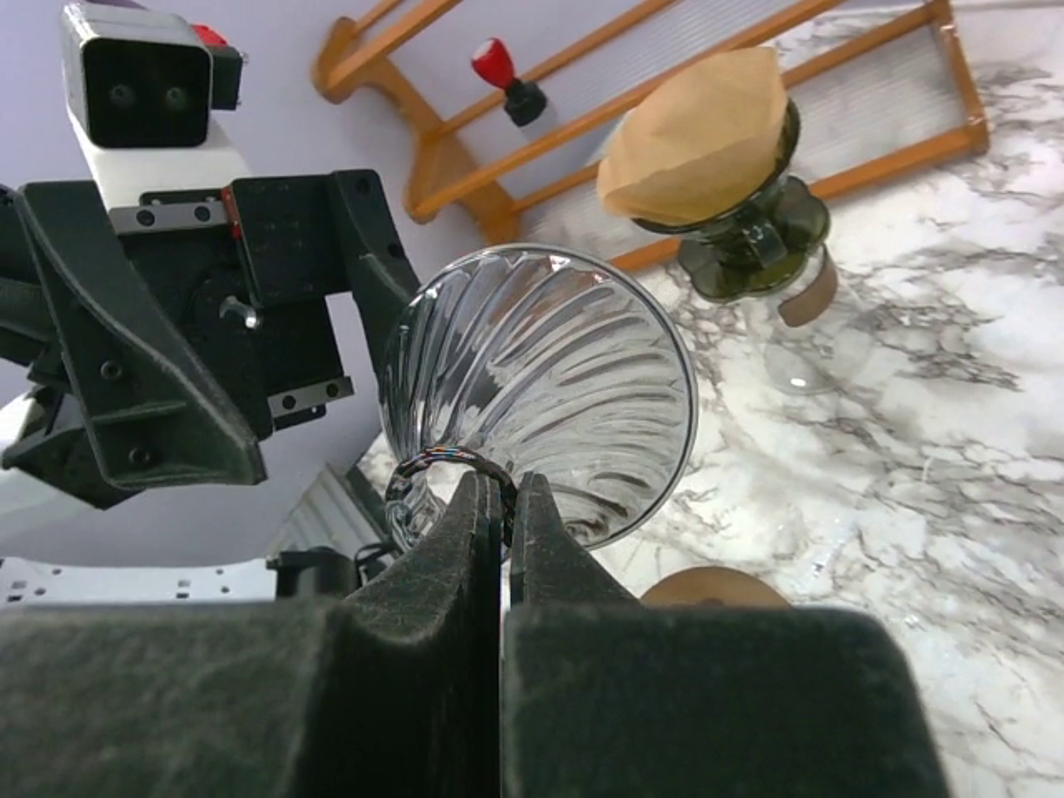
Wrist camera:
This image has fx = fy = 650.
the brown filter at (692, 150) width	11 cm
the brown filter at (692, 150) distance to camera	34 cm
